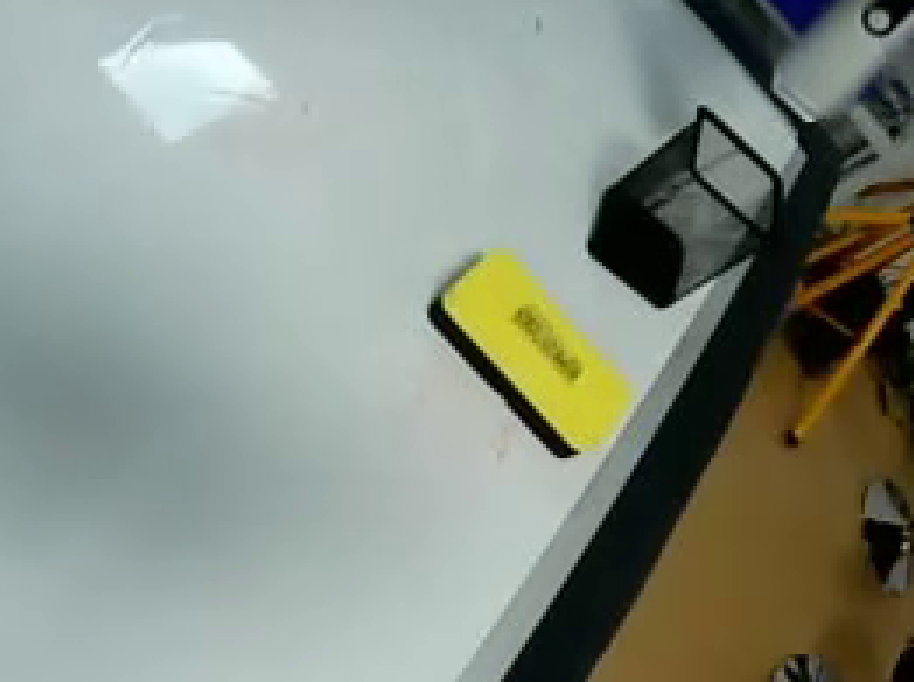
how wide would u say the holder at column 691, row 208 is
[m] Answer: Looks like 0.086 metres.
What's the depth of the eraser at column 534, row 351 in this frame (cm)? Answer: The depth is 36.7 centimetres.
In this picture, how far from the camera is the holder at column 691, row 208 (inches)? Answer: Around 16.1 inches.
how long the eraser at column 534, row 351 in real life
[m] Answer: Around 0.116 metres long.
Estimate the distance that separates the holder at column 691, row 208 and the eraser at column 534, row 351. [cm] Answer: They're about 13.6 centimetres apart.
